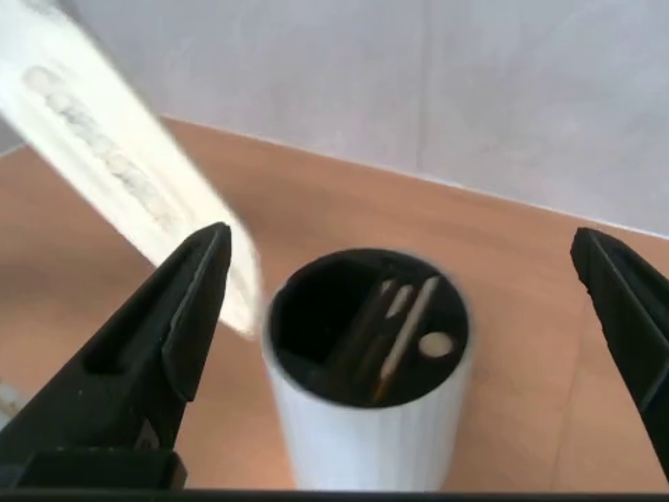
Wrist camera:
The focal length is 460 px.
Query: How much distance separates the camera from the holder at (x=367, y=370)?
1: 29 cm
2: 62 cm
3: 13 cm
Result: 1
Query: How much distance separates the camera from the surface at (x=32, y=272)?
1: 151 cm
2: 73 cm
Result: 2
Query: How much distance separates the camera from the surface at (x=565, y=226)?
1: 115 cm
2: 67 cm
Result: 2
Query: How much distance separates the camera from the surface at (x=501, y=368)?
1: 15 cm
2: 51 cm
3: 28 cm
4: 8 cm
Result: 2
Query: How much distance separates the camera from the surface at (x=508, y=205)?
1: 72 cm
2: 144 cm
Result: 1
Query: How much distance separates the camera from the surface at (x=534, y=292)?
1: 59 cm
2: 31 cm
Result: 1
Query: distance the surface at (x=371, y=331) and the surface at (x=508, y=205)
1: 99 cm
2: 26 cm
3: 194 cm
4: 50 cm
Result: 4
